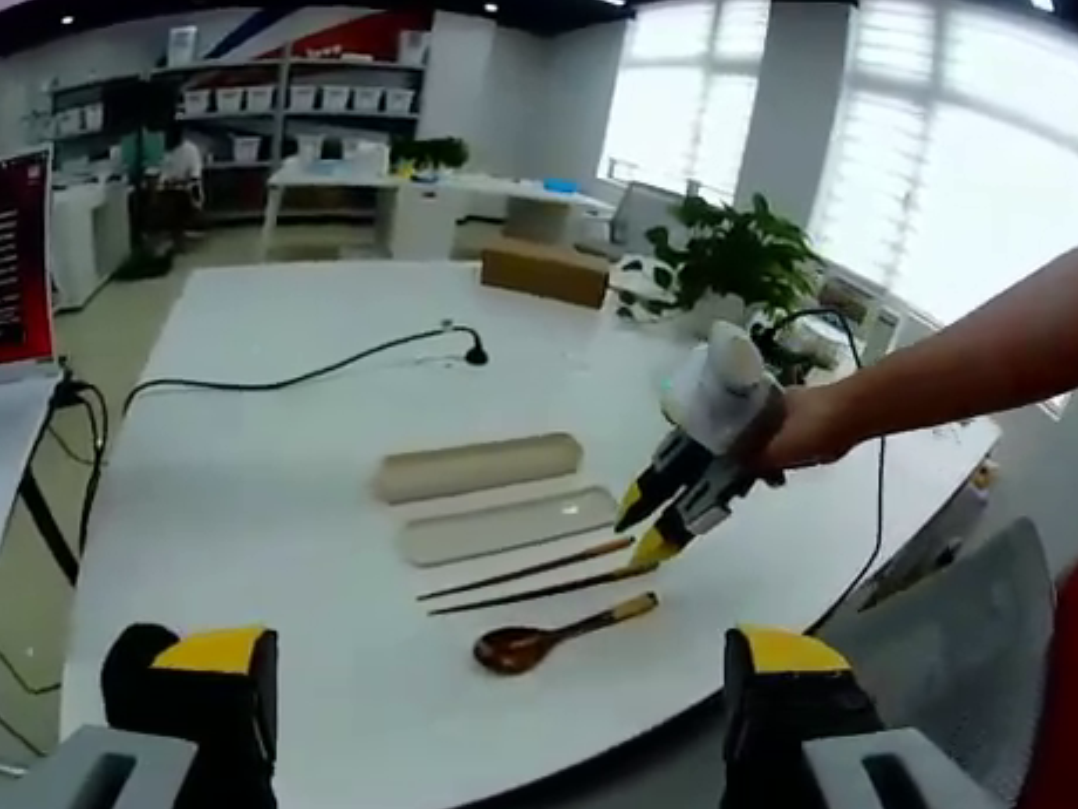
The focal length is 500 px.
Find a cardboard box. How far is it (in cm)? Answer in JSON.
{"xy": [516, 263], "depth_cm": 114.7}
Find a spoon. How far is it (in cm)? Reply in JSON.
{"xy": [509, 650], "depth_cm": 35.2}
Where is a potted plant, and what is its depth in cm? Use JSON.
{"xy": [744, 263], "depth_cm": 103.3}
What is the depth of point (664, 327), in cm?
113.1
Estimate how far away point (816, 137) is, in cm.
244.2
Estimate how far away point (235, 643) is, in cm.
8.7
